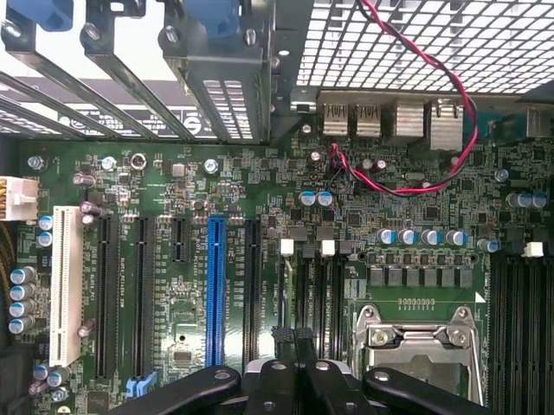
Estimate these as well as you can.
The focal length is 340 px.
Which one is more in the foreground, point column 106, row 199 or point column 120, row 54?

point column 120, row 54

How do point column 458, row 35 and point column 38, row 318 compare, which is closer to the camera?

point column 458, row 35

Is point column 86, row 54 nearer the camera than the CPU socket near column 420, row 341, or is it the reverse?

point column 86, row 54

What's the range from the camera to point column 394, row 49? Give it in centimetres. Just the number.

12.4

So how far is the CPU socket near column 420, row 341 from point column 125, row 171? Give it in centimetres. Just the number.

19.6

Quick one: depth of point column 125, row 171? Give it in centimetres. Just the number.

19.7

